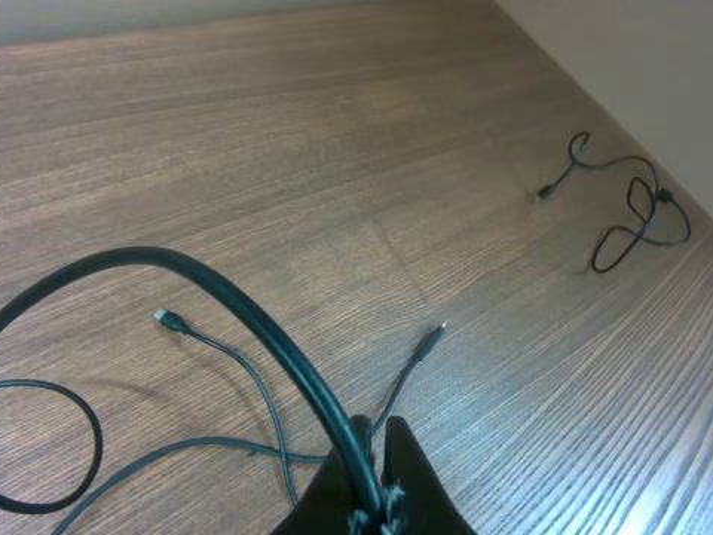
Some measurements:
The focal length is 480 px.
camera to the spot at pixel (x=64, y=427) distance pls
I need it in centimetres. Just the number.
Answer: 29.4
Less than 87 cm between the lens and the spot at pixel (x=499, y=323)? Answer yes or no.
Answer: yes
Quick one: depth of the spot at pixel (x=615, y=379) in centimetres? Just the number.
Answer: 44.2
